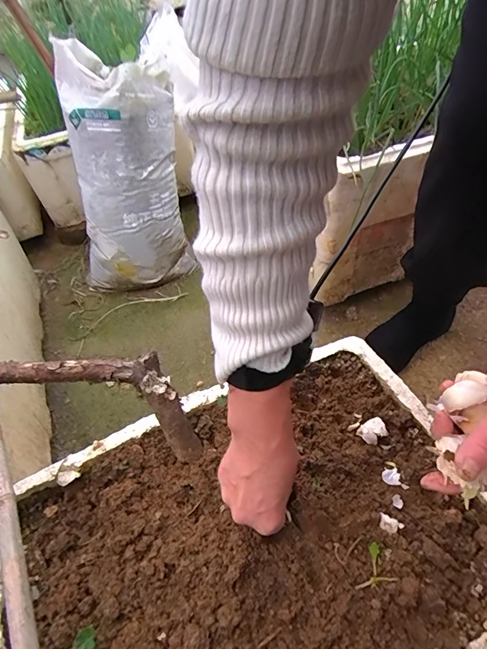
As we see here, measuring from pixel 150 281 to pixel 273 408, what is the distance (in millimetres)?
668

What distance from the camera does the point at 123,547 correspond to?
0.37 metres

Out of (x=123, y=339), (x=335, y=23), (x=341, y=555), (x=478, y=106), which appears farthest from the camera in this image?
(x=123, y=339)

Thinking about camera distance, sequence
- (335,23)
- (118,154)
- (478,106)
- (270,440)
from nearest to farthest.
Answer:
(335,23)
(270,440)
(478,106)
(118,154)

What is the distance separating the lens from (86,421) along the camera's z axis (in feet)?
2.38

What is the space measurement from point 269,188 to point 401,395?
13.06 inches

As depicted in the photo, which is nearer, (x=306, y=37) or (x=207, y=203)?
(x=306, y=37)

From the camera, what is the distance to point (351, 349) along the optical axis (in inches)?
19.97

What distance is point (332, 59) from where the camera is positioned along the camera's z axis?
0.604 ft

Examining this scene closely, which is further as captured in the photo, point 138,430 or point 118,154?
point 118,154

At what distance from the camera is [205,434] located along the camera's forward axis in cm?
45.8

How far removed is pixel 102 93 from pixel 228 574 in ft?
2.59

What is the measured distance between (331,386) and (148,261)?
544mm

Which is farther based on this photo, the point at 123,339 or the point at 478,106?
the point at 123,339

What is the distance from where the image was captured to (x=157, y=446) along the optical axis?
0.45 metres

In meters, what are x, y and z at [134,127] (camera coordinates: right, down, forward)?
(-0.204, -0.371, 0.709)

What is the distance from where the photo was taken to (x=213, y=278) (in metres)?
0.27

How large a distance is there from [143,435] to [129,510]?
8.5 centimetres

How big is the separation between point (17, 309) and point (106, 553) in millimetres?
464

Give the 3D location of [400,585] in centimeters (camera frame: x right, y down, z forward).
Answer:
(13.9, 23.2, 33.5)

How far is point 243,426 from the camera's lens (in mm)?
315

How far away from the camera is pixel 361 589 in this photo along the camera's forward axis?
1.123 ft

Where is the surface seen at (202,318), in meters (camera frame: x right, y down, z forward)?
(-0.092, -0.015, 0.856)
